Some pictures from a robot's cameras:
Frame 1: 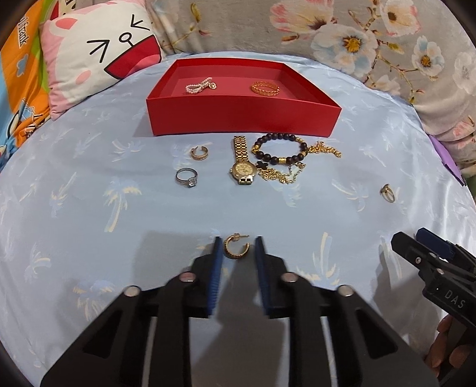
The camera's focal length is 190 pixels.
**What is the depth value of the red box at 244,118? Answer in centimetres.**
20.3

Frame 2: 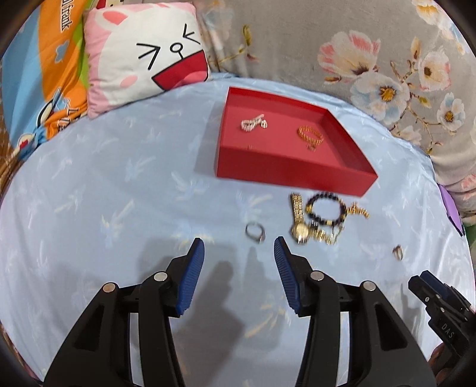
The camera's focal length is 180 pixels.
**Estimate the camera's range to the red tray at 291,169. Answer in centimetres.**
21.6

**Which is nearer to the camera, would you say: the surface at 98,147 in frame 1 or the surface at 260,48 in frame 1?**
surface at 98,147 in frame 1

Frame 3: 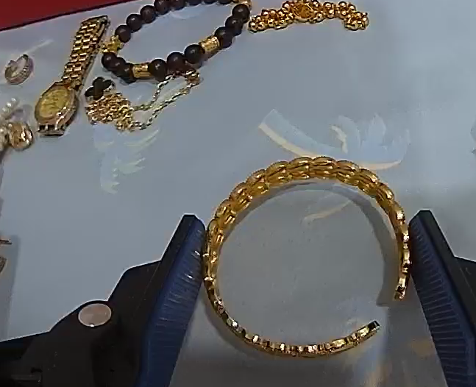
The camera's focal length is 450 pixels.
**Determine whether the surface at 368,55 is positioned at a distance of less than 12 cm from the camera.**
No

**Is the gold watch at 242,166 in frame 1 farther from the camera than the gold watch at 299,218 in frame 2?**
No

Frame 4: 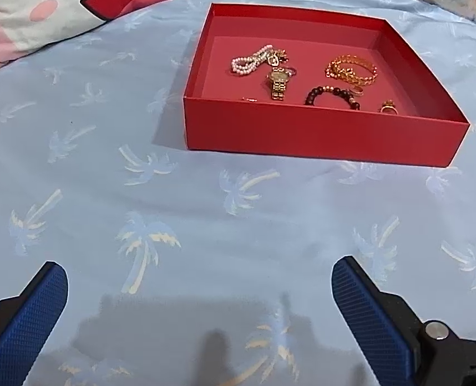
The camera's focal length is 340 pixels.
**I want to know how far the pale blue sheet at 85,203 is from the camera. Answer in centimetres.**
22.9

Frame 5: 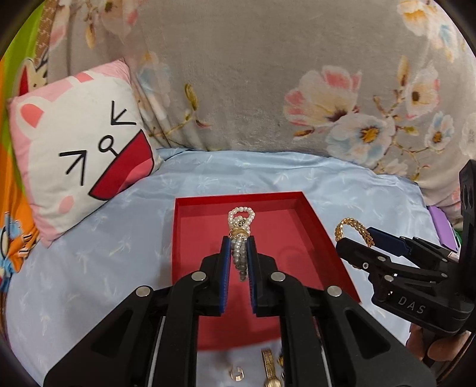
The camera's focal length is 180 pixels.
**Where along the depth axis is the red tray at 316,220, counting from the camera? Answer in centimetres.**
30.6

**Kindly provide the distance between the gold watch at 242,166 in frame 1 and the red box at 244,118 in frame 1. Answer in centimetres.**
6.9

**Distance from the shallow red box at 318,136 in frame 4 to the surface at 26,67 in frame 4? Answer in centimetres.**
38.2

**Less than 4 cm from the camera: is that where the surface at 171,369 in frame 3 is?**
No

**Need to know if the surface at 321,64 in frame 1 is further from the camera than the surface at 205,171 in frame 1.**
Yes

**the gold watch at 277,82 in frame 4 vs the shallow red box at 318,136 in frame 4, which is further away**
gold watch

